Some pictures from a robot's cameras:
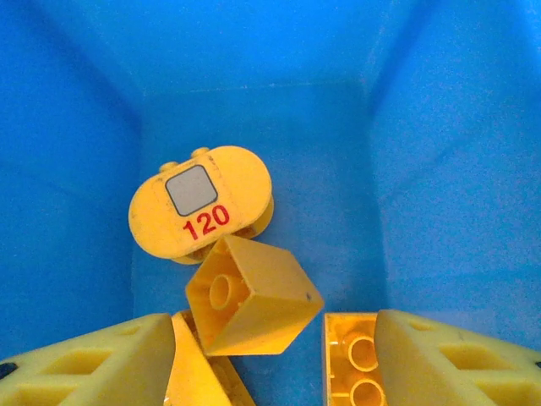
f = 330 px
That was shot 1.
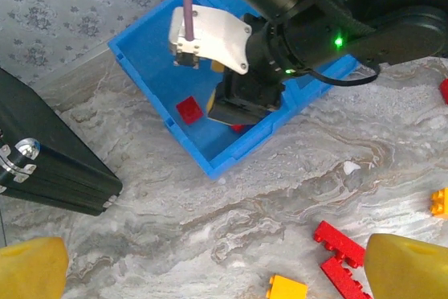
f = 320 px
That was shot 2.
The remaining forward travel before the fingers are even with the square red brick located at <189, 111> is 0.389 m.
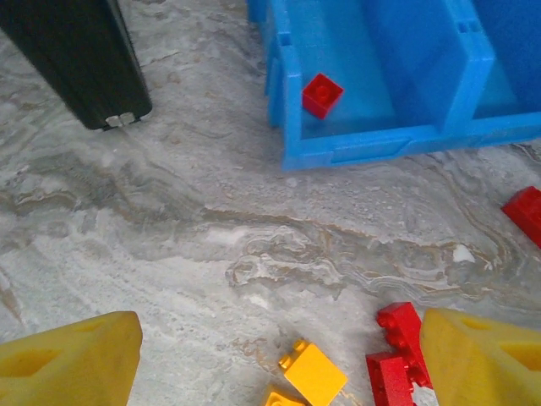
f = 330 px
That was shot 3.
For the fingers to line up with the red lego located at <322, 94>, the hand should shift 0.044 m to the right.
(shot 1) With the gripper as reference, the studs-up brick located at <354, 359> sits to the right.
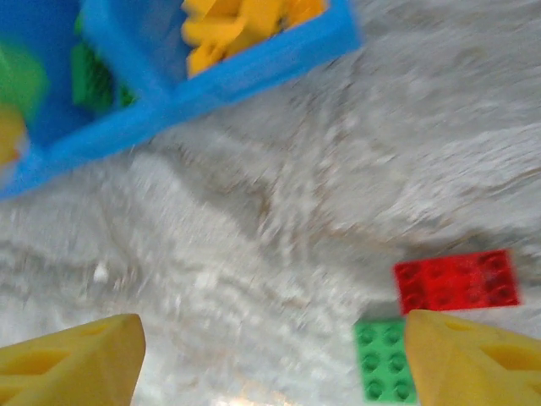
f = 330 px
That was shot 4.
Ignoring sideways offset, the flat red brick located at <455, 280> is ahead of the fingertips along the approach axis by 0.085 m.
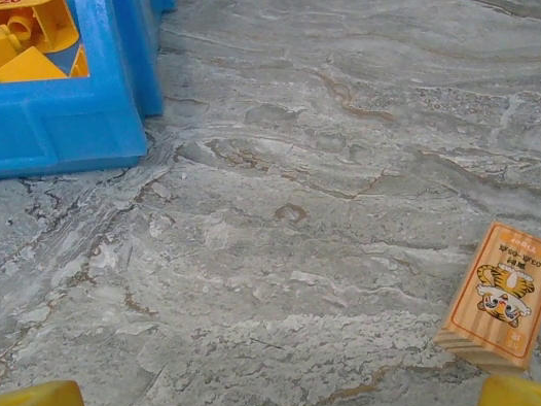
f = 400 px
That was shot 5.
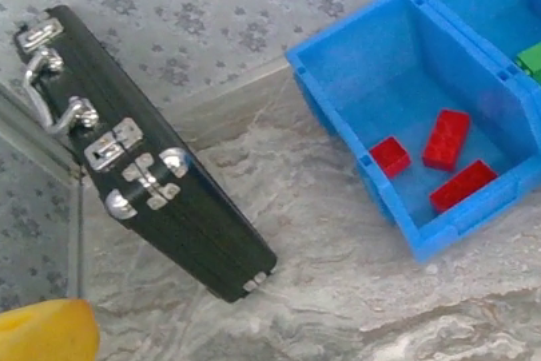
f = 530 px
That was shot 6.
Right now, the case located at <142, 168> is 0.304 m from the gripper tips.
